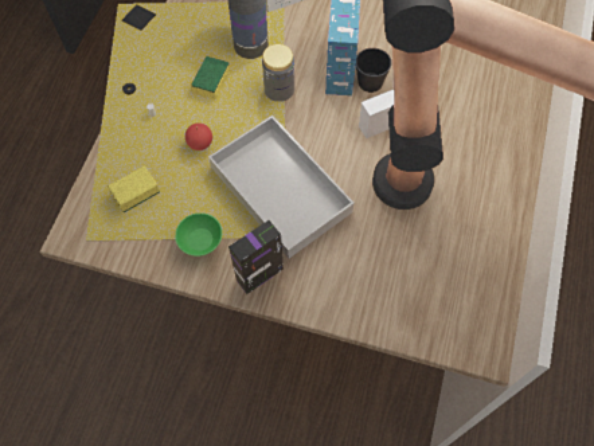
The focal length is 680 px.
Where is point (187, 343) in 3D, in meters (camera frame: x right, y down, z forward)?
(-0.372, 0.409, 2.309)

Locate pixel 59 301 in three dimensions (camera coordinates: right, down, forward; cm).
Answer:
(-83.1, 27.6, 237.7)

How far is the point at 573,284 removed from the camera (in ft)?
7.857

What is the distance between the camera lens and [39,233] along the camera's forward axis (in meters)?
2.494

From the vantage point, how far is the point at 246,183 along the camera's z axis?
152.4 cm

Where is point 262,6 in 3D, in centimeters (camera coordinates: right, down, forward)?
(-7.9, -49.9, 154.9)

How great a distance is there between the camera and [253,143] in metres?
1.571

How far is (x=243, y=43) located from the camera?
64.35 inches

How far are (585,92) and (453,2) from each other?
0.248 meters

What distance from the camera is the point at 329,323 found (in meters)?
1.385

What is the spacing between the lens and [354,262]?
1.443 m

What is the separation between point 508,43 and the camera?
3.280 feet

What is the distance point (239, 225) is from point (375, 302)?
13.31 inches

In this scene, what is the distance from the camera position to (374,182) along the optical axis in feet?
4.899
